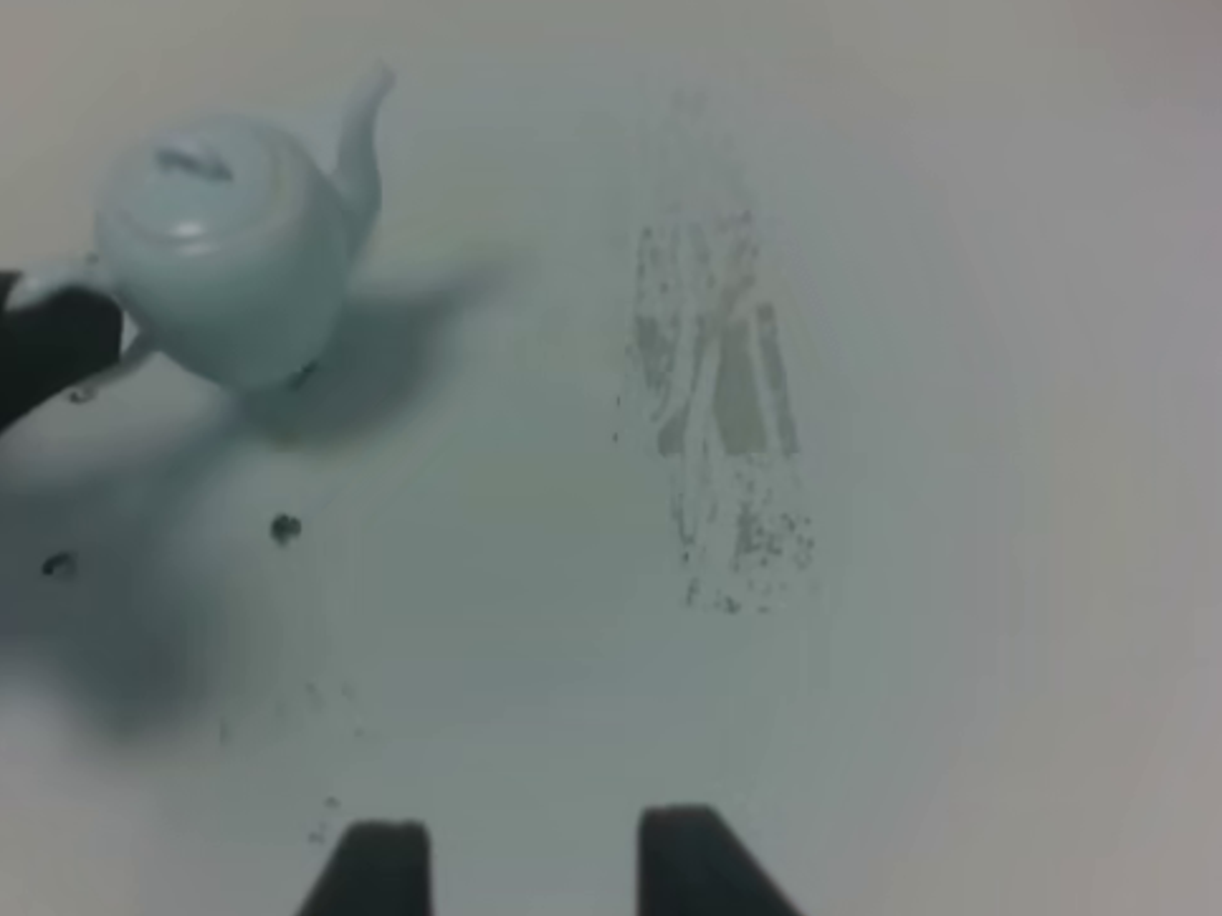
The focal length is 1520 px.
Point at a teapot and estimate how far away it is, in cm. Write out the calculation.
Position in the image: (228, 241)
Edges: (181, 127), (260, 389)
Apparent size = √((260 - 181)² + (389 - 127)²) = 274 px
True size ≈ 7.7 cm
Distance from the camera = focal length × true size / apparent size = 1520 × 7.7 / 274 = 42.7 cm
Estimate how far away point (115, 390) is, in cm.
53.2
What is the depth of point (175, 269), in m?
0.409
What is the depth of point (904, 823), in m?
0.379
